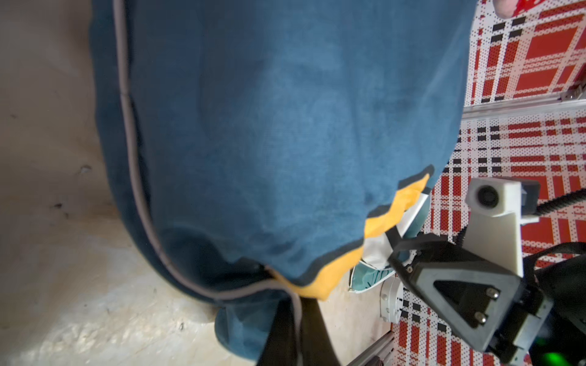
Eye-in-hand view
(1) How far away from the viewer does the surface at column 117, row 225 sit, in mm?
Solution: Around 112 millimeters.
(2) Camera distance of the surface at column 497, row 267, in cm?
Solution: 16.8 centimeters.
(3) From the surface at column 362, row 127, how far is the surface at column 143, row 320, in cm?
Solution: About 15.9 centimeters.
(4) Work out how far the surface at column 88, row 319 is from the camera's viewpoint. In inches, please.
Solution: Somewhere near 4.1 inches.
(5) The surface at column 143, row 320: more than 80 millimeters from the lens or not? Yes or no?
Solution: Yes.
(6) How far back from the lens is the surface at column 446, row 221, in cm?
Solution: The camera is 69.6 centimeters from the surface at column 446, row 221.
